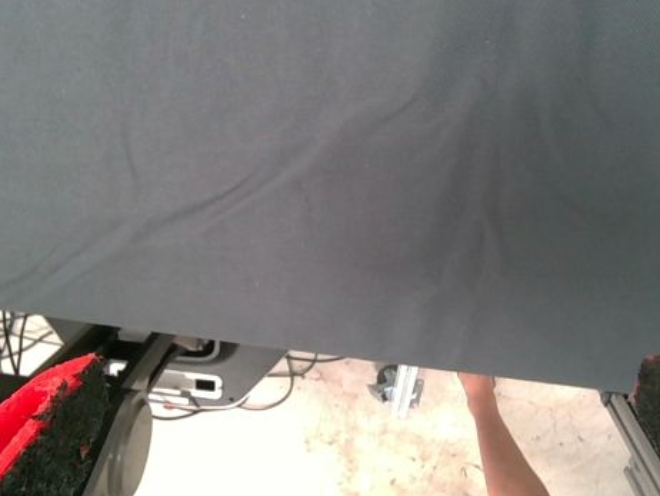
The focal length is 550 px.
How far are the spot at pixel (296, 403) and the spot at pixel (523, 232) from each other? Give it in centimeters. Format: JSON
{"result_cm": 140.2}
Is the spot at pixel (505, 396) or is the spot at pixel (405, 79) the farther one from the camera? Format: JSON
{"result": "spot at pixel (505, 396)"}
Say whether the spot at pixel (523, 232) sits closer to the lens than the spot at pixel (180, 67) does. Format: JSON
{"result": false}
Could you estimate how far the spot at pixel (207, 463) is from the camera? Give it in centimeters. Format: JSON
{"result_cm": 169.4}
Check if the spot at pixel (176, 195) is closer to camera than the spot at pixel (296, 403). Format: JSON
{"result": true}
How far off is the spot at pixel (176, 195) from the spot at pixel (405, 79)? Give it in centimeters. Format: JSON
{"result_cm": 11.3}
